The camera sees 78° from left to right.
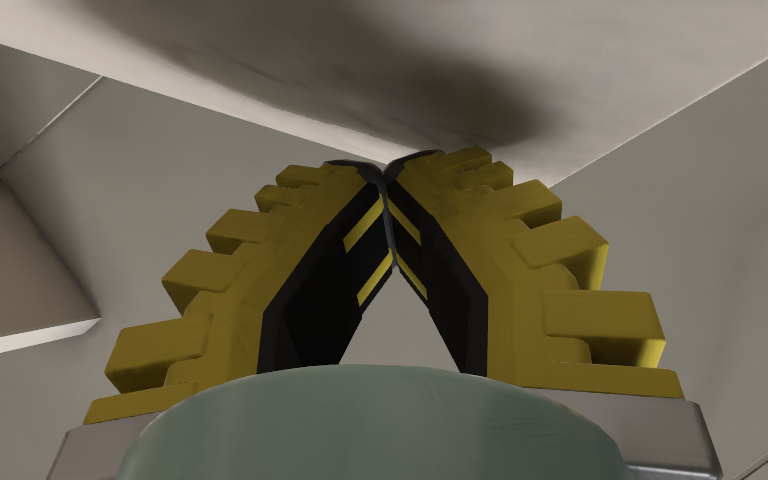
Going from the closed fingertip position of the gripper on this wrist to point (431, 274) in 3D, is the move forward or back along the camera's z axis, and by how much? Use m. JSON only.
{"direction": "back", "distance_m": 0.019}

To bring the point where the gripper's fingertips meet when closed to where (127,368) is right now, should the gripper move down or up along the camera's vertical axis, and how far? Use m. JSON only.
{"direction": "down", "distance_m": 0.022}

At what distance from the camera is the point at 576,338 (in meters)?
0.066

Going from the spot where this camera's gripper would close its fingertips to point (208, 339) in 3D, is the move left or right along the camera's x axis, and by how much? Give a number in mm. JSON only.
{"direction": "left", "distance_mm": 29}

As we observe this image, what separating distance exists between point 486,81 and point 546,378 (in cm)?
4.4

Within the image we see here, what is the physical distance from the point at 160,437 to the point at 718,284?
1.043 feet

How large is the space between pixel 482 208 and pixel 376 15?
1.66 inches

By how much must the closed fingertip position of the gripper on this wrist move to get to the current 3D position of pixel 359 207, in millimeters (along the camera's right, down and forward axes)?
(-7, -5, -14)

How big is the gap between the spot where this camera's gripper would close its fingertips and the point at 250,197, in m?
0.217

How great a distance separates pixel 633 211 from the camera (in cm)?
28.6

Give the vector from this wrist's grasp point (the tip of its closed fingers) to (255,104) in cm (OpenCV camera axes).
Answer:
(-4.3, -4.2, 3.7)

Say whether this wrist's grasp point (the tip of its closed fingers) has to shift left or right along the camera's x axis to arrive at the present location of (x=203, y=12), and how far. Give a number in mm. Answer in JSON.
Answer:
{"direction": "left", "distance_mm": 33}

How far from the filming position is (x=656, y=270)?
0.284m

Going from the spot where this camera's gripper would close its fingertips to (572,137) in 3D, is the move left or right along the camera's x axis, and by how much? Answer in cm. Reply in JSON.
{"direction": "right", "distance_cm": 3.2}

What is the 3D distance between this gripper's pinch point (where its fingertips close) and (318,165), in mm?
201

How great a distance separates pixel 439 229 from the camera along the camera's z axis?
9.3 cm

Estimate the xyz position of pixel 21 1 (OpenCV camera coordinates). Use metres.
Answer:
(-0.091, -0.060, 0.120)

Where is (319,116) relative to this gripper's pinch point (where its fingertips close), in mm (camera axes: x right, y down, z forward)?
(-20, -34, 22)

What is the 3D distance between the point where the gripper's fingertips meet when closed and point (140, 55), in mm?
90

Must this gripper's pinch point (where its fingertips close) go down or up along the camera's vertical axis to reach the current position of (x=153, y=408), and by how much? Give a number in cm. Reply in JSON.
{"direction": "down", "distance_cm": 2.6}
